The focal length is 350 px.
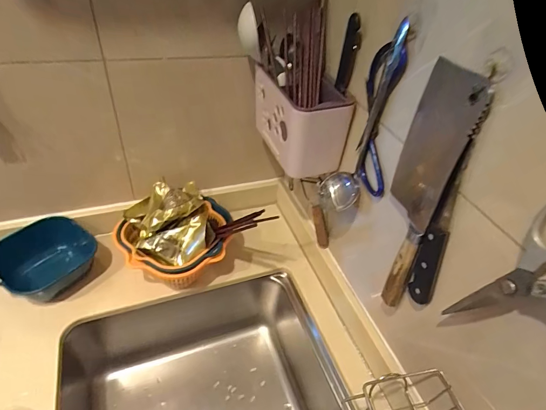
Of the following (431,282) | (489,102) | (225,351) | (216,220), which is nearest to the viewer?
(489,102)

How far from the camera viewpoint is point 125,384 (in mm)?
702

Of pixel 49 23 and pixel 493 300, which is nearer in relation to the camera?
pixel 493 300

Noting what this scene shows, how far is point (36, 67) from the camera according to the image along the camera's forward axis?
514 mm

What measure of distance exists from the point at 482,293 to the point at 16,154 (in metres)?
0.705

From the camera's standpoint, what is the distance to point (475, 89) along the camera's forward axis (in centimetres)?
32.5

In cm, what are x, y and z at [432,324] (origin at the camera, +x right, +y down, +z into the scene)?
(20.6, 15.4, 44.8)

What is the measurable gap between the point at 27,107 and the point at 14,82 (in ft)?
0.155

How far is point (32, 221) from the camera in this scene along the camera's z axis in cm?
66.9

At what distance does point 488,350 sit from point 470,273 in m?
0.083

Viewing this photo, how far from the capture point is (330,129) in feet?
1.699

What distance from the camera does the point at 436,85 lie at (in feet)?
1.227

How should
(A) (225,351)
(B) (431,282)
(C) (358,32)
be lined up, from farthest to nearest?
(A) (225,351) > (C) (358,32) > (B) (431,282)

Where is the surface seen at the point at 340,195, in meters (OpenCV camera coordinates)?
(0.107, -0.015, 0.555)

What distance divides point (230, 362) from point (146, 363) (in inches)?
6.89

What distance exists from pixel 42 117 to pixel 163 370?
0.541m

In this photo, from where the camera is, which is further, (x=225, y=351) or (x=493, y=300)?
(x=225, y=351)

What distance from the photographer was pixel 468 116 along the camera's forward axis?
1.095 feet

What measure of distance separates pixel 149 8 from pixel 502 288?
0.597 m

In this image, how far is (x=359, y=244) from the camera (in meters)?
0.582

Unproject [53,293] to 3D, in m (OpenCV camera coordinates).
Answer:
(-0.382, 0.154, 0.605)

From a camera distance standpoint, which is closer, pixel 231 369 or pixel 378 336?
pixel 378 336

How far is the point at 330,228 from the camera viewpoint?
0.657 metres
